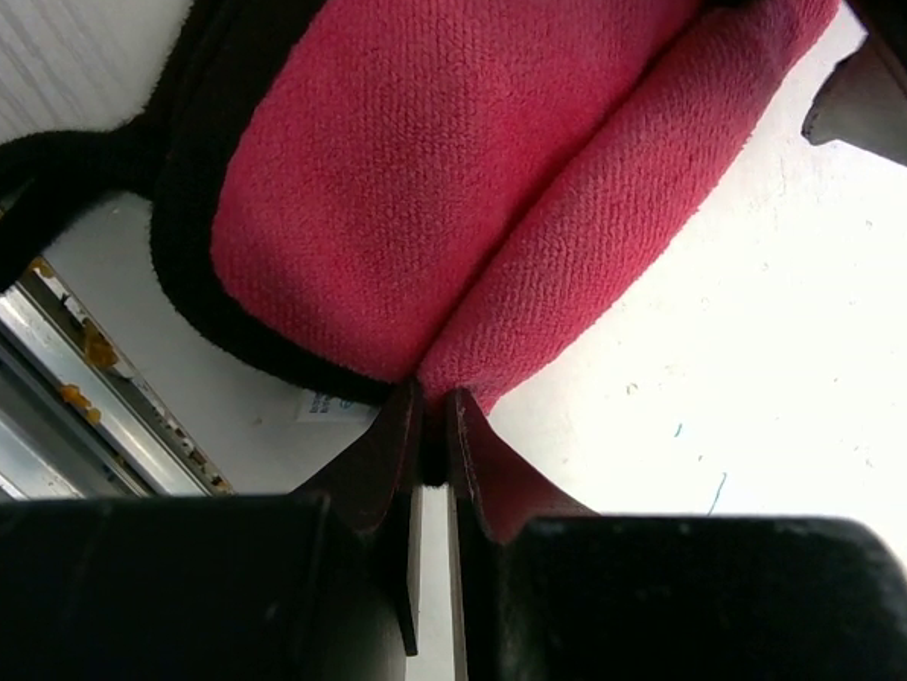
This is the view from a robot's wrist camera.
1. The distance from the gripper fingertips to the small white label is what? Use millimetres. A rough figure will do. Format: JSON
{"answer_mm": 30}
